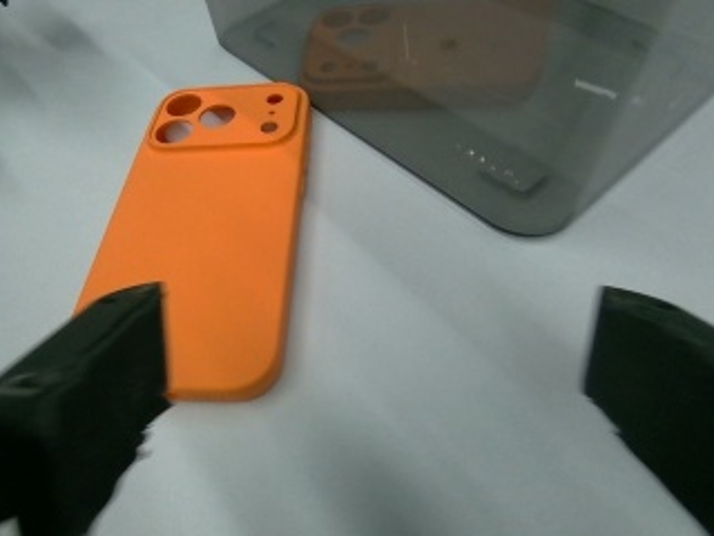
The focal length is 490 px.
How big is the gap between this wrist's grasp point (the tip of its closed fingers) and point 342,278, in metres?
0.066

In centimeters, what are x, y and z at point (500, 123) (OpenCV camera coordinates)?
(6.3, -6.4, 21.9)

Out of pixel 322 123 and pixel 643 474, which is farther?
pixel 322 123

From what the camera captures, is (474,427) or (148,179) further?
(148,179)

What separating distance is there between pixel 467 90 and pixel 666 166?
90 mm

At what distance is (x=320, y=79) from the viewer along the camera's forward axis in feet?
0.791

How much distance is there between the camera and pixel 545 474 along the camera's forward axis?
137 millimetres

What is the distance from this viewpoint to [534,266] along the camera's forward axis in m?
0.176

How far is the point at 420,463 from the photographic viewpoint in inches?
5.53

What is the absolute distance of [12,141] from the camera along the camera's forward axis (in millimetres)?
239

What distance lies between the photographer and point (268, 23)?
0.916ft

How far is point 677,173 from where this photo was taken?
19.8 cm

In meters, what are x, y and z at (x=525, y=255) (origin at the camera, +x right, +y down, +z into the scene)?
(0.061, -0.004, 0.180)

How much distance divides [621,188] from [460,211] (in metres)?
0.063

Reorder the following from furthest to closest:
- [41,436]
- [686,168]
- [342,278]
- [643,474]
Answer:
[686,168], [342,278], [643,474], [41,436]

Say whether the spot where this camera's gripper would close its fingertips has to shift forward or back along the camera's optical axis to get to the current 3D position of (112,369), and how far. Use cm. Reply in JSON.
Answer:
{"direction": "back", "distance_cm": 4.6}

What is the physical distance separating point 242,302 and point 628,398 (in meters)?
0.115

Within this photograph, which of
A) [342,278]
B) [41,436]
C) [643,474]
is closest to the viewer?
[41,436]

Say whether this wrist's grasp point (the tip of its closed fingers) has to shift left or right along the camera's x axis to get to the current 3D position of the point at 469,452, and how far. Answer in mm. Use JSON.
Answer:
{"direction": "right", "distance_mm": 30}

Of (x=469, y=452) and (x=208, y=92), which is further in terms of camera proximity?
(x=208, y=92)

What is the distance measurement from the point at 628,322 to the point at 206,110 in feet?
0.648

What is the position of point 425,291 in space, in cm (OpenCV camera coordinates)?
(2.4, 0.8, 17.3)

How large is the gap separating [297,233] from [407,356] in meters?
0.063

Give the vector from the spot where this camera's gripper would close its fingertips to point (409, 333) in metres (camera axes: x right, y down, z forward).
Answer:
(0.016, 0.016, 0.052)

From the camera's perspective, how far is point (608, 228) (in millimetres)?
184

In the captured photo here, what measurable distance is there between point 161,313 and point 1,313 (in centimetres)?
14.1

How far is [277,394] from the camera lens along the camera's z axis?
0.507 ft
